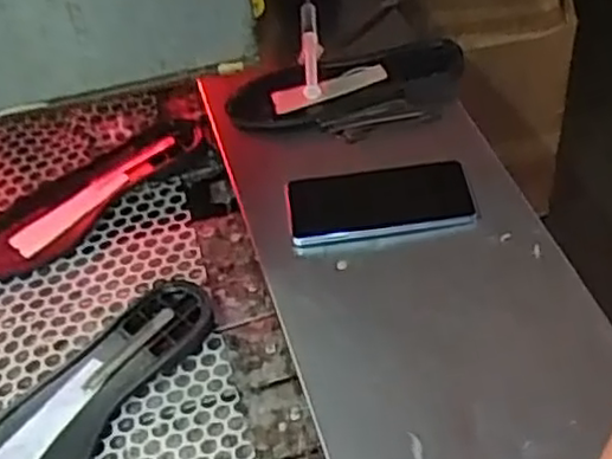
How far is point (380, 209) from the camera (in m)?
0.698
